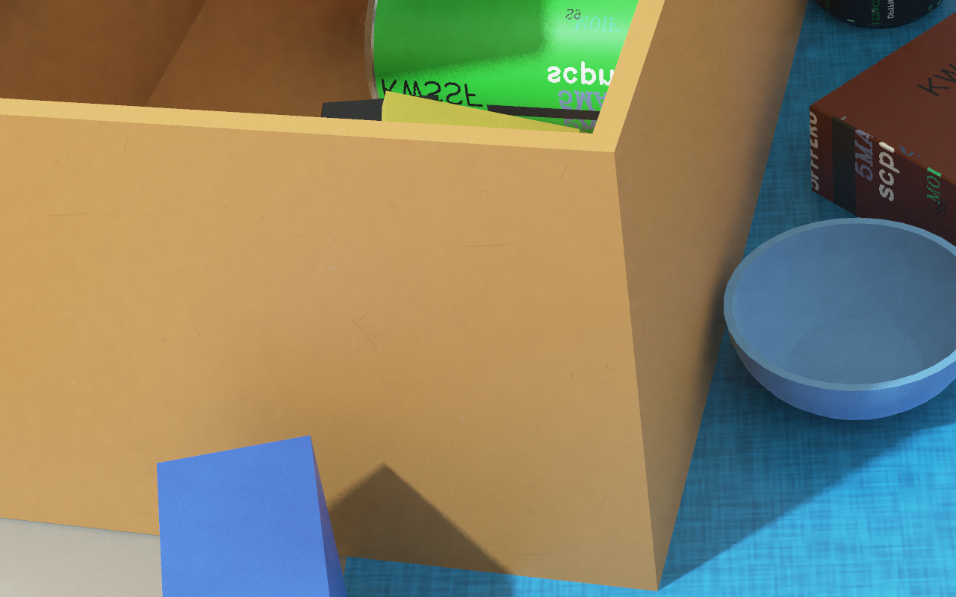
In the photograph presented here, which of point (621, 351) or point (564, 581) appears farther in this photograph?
point (564, 581)

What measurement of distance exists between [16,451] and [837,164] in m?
0.303

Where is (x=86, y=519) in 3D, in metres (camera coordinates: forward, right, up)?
(0.751, -0.128, -0.072)

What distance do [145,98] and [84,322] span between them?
10.00 inches

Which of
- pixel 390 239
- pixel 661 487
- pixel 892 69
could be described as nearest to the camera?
pixel 390 239

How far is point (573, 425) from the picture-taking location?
0.664 m

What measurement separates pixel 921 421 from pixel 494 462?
152 millimetres

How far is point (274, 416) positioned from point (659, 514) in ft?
0.394

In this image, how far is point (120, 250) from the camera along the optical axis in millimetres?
662

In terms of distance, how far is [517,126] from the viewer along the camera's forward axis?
757 millimetres

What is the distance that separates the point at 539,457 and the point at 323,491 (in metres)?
0.076

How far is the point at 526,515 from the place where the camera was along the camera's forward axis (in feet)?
2.281

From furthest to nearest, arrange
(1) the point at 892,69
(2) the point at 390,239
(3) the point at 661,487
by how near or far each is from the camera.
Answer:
(1) the point at 892,69 → (3) the point at 661,487 → (2) the point at 390,239

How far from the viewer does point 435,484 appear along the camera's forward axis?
0.696 metres

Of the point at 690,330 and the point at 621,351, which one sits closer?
the point at 621,351

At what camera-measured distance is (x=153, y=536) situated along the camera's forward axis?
74.7 centimetres

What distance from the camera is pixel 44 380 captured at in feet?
2.327

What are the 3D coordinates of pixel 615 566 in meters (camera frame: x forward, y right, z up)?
(0.701, 0.042, -0.082)

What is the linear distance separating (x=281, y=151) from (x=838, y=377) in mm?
230

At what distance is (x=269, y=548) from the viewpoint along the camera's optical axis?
25.10 inches

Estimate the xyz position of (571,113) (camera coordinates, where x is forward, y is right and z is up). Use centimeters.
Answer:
(84.5, 3.4, 6.8)

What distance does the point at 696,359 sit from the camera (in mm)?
739
